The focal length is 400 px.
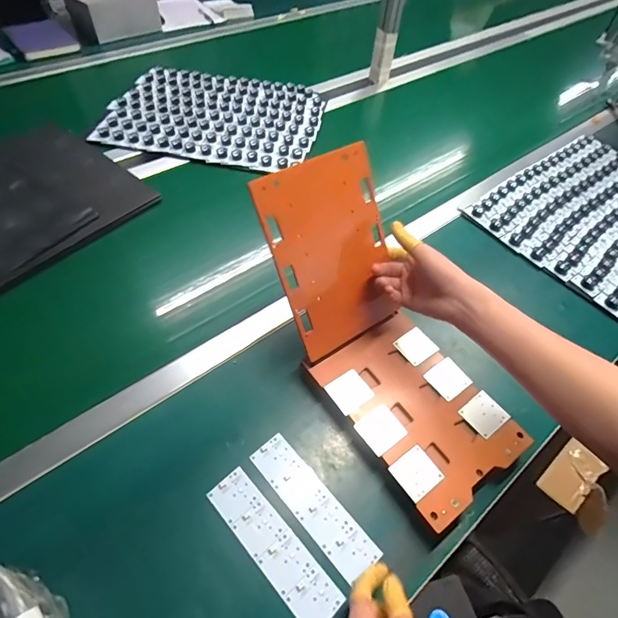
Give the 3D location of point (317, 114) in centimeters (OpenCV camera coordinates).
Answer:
(1.9, -44.8, 91.7)

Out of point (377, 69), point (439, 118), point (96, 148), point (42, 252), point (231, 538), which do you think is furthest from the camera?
point (439, 118)

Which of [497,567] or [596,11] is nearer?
[497,567]

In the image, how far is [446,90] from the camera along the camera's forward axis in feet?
5.325

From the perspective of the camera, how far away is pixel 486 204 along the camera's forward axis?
76.0 cm

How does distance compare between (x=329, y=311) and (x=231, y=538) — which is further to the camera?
(x=329, y=311)

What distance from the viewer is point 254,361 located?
56.4 centimetres

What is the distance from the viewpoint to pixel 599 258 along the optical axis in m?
0.697

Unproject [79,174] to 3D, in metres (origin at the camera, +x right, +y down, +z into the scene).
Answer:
(-0.432, -0.253, 0.748)

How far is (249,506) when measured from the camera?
450 millimetres

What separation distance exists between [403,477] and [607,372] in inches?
8.97

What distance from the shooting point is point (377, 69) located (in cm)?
104.1

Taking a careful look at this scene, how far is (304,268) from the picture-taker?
0.478m

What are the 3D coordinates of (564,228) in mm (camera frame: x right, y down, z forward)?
(475, -149, 738)

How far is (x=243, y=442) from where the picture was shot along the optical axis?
1.618 feet

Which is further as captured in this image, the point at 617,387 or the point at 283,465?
the point at 283,465

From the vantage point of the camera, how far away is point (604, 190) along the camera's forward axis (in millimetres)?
810

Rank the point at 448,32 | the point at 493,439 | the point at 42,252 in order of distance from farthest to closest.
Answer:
the point at 448,32
the point at 42,252
the point at 493,439

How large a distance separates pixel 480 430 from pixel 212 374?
35.0 cm

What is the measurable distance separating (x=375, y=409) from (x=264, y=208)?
0.274 metres

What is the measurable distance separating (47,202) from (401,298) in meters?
0.629

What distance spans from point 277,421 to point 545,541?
93.0 cm

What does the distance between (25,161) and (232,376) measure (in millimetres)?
604
